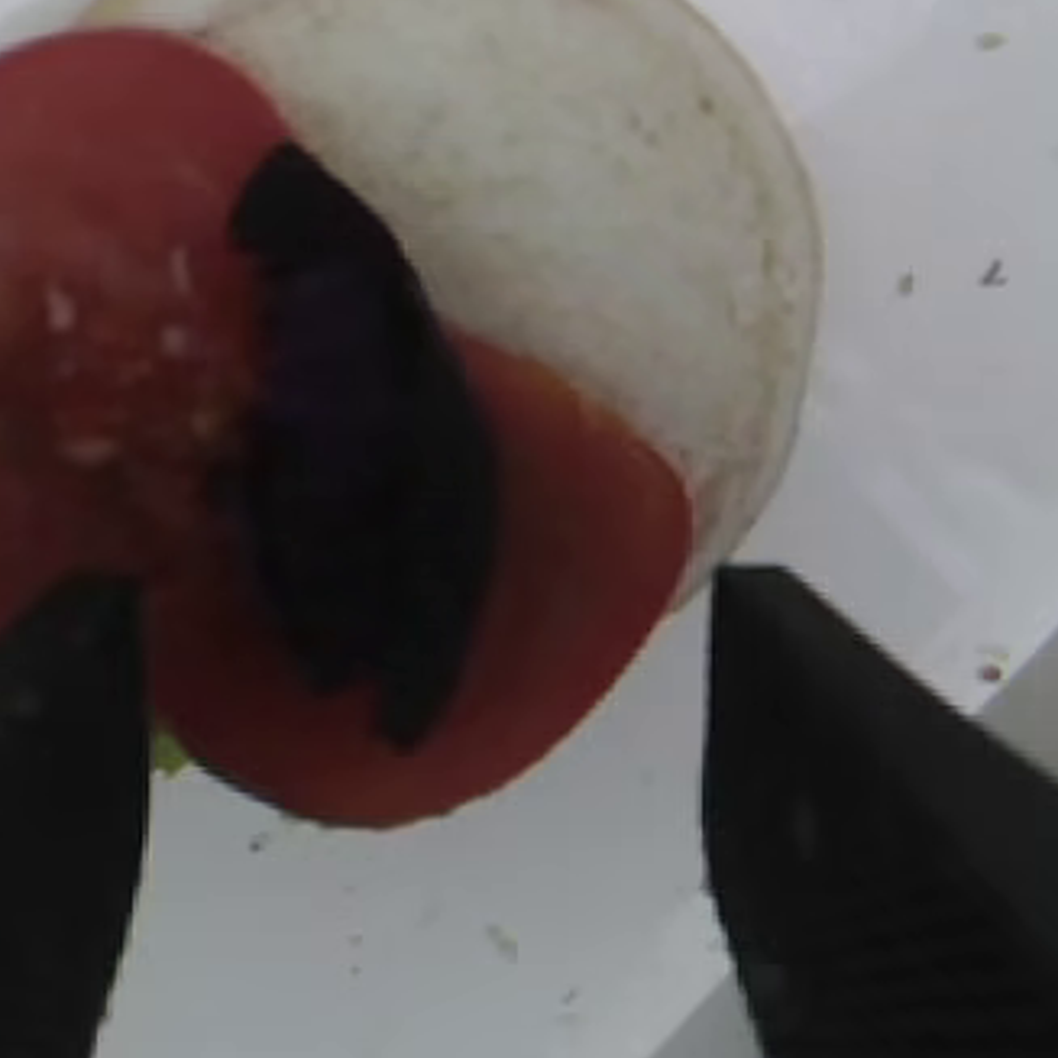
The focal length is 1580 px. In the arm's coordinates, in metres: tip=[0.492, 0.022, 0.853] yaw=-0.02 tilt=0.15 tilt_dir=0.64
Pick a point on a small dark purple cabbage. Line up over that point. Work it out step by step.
Small dark purple cabbage: pixel (367, 454)
Spot straight below the gripper: (400, 572)
Gap right in the image ≈ -0.002 m
Gap up in the image ≈ 0.011 m
Image right, in the arm's axes = (cos(yaw), sin(yaw)) = (cos(-0.02), sin(-0.02)) = (1.000, -0.020)
Image up, in the arm's axes = (-sin(yaw), cos(yaw)) = (0.020, 1.000)
Move = gap right · image right + gap up · image up = -0.002 · (1.000, -0.020) + 0.011 · (0.020, 1.000) = (-0.002, 0.011) m
New position = tip + move = (0.492, 0.022) + (-0.002, 0.011) = (0.490, 0.033) m
Length of the move = √((-0.002)² + 0.011²) = 0.011 m
Already lined up (within 0.02 m)? 0.011 < 0.02, so yes
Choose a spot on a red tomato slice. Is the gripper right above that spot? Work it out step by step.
Red tomato slice: pixel (46, 360)
Spot straight below the gripper: (400, 572)
Gap right in the image ≈ -0.030 m
Gap up in the image ≈ 0.016 m
Image right, in the arm's axes = (cos(yaw), sin(yaw)) = (cos(-0.02), sin(-0.02)) = (1.000, -0.020)
Image up, in the arm's axes = (-sin(yaw), cos(yaw)) = (0.020, 1.000)
Move = gap right · image right + gap up · image up = -0.030 · (1.000, -0.020) + 0.016 · (0.020, 1.000) = (-0.030, 0.017) m
New position = tip + move = (0.492, 0.022) + (-0.030, 0.017) = (0.462, 0.039) m
Length of the move = √((-0.030)² + 0.017²) = 0.034 m
Lined up (within 0.02 m)? 0.034 ≥ 0.02, so no
